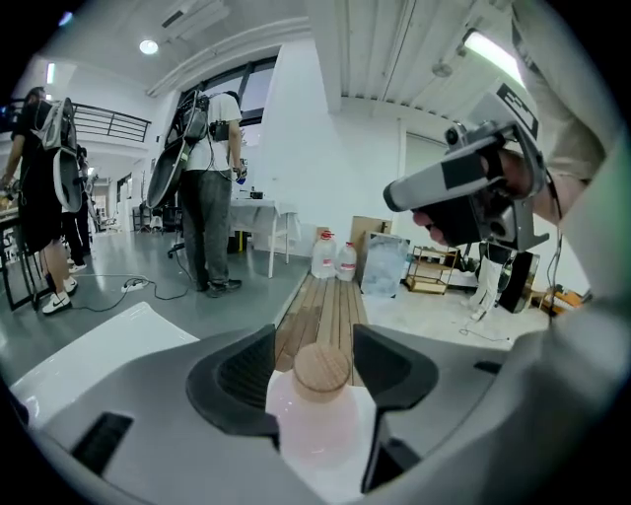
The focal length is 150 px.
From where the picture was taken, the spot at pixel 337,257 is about 2.17 m away.
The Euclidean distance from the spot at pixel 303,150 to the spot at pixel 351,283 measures 2.19 m.
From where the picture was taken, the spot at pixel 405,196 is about 0.11 m away.
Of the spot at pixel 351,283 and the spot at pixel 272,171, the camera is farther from the spot at pixel 272,171.
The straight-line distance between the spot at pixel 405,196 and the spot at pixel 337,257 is 2.08 m.
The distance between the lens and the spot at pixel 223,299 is 1.03 m.
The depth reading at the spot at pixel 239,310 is 0.95 m.
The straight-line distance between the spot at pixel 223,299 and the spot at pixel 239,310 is 0.20 m.
